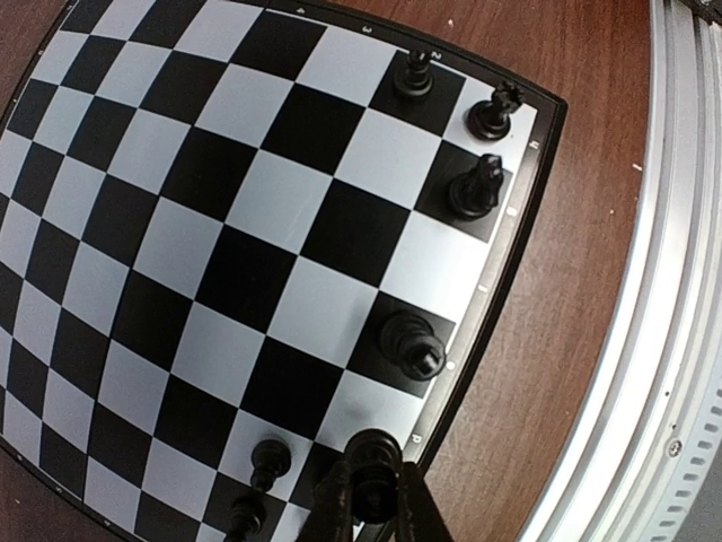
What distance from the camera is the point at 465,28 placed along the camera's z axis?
15.4cm

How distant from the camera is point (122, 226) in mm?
132

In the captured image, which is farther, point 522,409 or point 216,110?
point 522,409

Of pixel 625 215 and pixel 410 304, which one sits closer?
pixel 410 304

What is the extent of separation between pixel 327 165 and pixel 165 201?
0.218 ft

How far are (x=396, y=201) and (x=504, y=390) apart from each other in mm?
92

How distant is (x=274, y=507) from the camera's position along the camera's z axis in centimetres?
13.4

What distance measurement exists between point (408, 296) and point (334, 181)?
5.0 cm

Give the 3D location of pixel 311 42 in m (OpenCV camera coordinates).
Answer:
(-0.025, -0.100, 0.136)

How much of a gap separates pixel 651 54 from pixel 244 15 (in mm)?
229

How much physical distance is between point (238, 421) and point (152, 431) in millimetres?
41

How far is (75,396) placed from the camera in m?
0.13

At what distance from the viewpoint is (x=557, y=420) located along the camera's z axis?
155 millimetres

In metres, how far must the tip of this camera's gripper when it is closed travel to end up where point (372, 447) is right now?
0.01

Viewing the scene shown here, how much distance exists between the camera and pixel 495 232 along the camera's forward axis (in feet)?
0.45

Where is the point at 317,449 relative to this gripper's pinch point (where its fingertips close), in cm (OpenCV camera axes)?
(-2.2, 1.1, 4.2)

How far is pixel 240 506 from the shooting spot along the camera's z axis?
13.2 centimetres

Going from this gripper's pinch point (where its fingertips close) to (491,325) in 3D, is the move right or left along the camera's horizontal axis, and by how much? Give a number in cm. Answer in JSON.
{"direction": "right", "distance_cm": 4.4}

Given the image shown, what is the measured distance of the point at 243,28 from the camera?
0.442 feet

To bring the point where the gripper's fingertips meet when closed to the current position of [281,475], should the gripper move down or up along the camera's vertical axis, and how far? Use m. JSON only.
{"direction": "down", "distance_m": 0.020}

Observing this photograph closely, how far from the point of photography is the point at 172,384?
0.13 metres

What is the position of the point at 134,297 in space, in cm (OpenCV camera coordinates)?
(-9.5, 0.6, 13.3)

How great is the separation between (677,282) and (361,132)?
17.7 cm

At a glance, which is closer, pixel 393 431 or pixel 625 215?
pixel 393 431

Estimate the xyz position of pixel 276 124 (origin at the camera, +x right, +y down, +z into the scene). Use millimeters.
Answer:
(-37, -61, 135)
